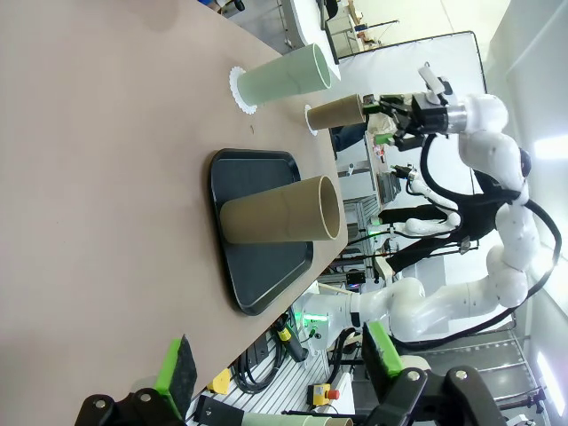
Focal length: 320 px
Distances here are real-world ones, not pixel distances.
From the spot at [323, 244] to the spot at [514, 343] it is 3683 millimeters.
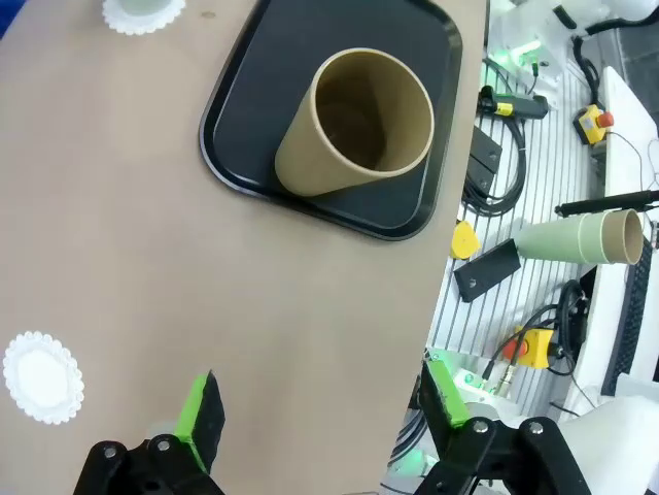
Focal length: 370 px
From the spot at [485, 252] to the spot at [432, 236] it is 267 millimeters.
